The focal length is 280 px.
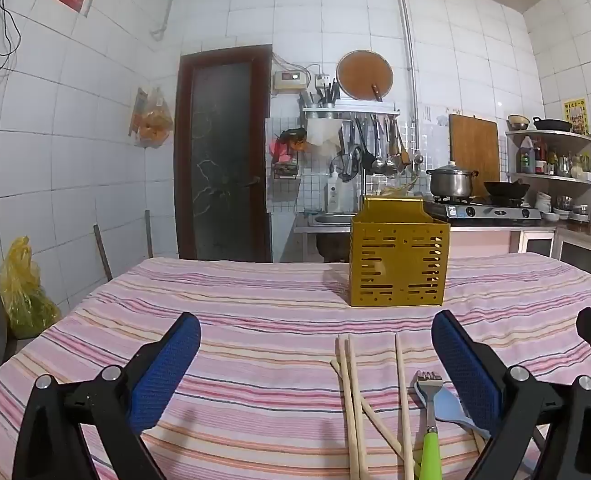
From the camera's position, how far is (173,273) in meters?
0.539

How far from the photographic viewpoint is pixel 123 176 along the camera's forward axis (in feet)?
4.874

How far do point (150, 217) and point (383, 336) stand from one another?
1886 millimetres

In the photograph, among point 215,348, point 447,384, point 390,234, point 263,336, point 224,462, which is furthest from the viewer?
point 390,234

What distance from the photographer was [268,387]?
0.237 m

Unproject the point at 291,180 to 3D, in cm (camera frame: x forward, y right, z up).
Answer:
(169.9, -2.4, 36.5)

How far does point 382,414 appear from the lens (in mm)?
193

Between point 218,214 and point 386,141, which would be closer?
point 386,141

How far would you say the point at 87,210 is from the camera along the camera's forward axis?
1156 mm

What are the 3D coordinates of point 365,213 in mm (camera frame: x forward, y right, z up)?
(461, 117, 44)

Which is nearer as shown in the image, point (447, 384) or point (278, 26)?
point (447, 384)

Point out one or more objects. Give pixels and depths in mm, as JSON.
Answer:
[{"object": "pink striped cloth", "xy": [246, 310], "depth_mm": 396}]

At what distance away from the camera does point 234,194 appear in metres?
1.763

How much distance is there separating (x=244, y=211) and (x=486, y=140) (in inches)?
69.50

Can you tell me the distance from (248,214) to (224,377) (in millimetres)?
1577

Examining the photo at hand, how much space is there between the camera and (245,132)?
1.678 metres

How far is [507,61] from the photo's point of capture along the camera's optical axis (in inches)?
56.56

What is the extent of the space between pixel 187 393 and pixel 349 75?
1.831 m
